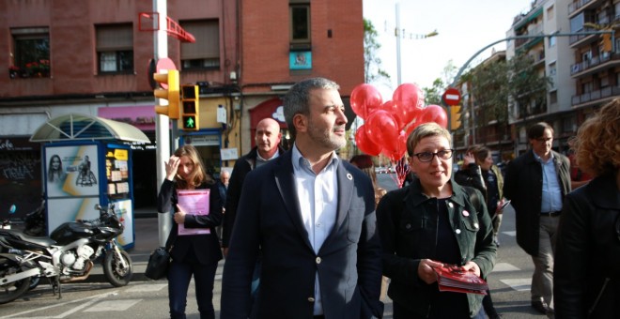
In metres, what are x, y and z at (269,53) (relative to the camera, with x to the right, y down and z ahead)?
(-1.40, -3.62, 15.53)

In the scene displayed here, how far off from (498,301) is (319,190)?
4.14 metres

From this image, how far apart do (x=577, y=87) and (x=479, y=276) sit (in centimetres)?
5021

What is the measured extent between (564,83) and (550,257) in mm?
47999

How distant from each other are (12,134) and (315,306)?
55.9 feet

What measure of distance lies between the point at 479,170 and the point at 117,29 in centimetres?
1396

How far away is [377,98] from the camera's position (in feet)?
23.5

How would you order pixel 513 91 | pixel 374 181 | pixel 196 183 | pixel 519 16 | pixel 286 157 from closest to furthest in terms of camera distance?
pixel 286 157 → pixel 196 183 → pixel 374 181 → pixel 513 91 → pixel 519 16

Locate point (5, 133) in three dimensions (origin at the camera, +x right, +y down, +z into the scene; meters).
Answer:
(-10.52, -0.89, 15.67)

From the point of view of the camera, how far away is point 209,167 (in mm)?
15758

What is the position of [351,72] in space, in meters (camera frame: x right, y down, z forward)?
(1.43, -2.98, 15.58)

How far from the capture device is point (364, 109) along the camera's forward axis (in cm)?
722

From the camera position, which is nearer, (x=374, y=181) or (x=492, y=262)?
(x=492, y=262)

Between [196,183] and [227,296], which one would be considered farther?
[196,183]

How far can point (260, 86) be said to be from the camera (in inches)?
611

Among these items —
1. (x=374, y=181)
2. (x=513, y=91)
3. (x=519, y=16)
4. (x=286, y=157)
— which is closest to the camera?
(x=286, y=157)

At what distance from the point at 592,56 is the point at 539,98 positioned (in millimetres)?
6142

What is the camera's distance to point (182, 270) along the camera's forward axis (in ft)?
13.0

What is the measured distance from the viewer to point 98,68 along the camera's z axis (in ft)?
52.1

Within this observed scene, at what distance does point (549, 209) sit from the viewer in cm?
465

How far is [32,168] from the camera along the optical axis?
1547cm

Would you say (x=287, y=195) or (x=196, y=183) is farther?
(x=196, y=183)

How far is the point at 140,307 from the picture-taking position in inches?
231
